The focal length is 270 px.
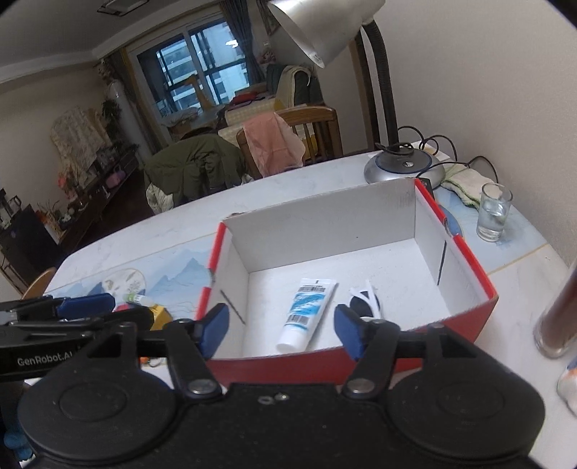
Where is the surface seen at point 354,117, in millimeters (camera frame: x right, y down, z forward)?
(588, -1080, 1992)

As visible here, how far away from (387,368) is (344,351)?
141 mm

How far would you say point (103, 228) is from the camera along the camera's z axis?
289.4cm

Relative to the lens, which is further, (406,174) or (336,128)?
(336,128)

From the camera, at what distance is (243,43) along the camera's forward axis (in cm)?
361.7

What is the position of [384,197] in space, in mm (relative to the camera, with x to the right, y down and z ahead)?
(139, -69, 350)

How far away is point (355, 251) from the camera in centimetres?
40.9

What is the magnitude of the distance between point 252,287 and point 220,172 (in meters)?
1.015

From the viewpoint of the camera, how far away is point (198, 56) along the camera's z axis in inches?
145.20

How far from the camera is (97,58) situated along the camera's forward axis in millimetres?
2927

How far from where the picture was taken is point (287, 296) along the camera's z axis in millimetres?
384

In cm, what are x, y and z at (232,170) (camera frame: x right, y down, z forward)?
(-25.1, -37.3, 126.0)

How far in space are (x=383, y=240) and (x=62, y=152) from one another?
12.839ft

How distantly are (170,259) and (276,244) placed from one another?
275mm

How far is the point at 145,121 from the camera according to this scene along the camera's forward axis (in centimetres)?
413.6

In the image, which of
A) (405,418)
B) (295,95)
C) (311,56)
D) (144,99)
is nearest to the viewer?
(405,418)

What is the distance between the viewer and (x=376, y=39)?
35.2 centimetres

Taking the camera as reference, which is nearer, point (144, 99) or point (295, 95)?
point (295, 95)

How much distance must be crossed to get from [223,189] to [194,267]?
95.2 centimetres

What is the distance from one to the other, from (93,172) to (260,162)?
3390 mm

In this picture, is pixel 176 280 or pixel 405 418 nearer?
pixel 405 418

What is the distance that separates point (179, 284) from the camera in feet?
1.550

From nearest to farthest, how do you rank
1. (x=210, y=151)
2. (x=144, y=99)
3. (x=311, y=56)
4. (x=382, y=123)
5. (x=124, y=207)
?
(x=311, y=56)
(x=382, y=123)
(x=210, y=151)
(x=124, y=207)
(x=144, y=99)
